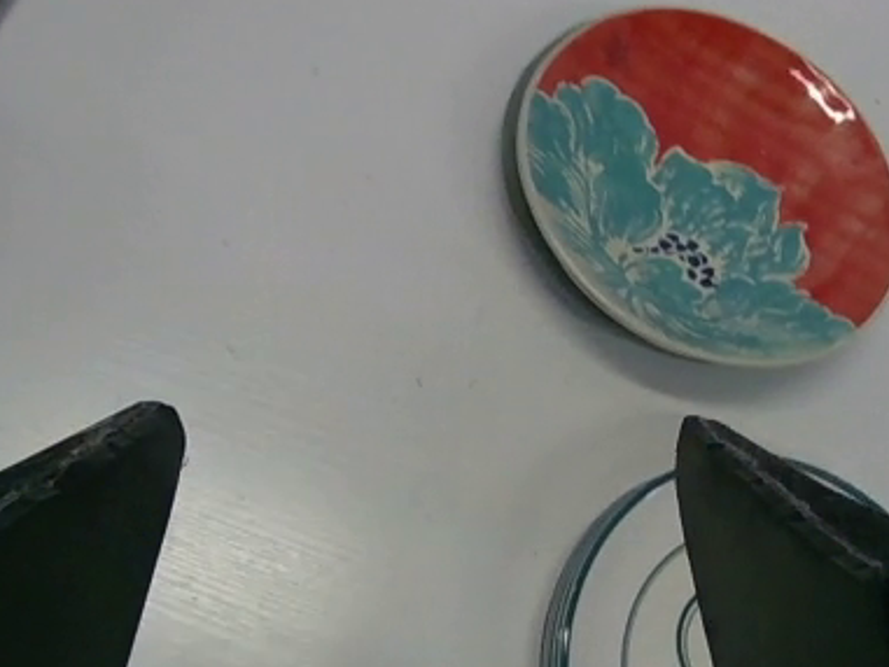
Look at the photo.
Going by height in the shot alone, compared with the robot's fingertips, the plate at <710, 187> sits higher.
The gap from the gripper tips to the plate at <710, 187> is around 0.38 m.
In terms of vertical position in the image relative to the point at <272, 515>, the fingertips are further up.
